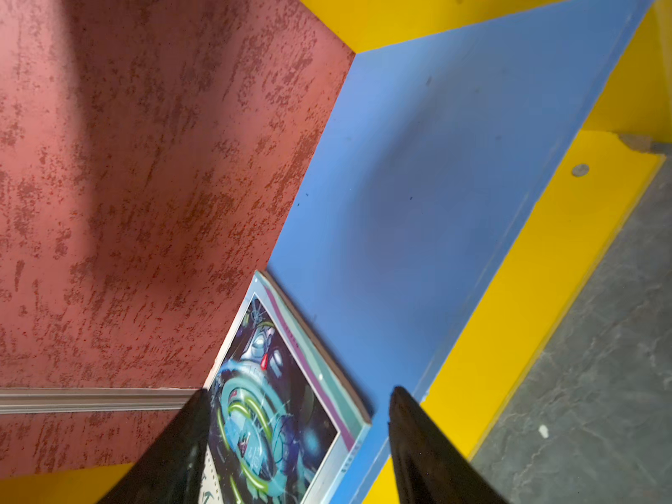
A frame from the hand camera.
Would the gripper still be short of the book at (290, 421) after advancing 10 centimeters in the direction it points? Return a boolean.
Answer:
false
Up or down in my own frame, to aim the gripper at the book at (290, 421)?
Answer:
down
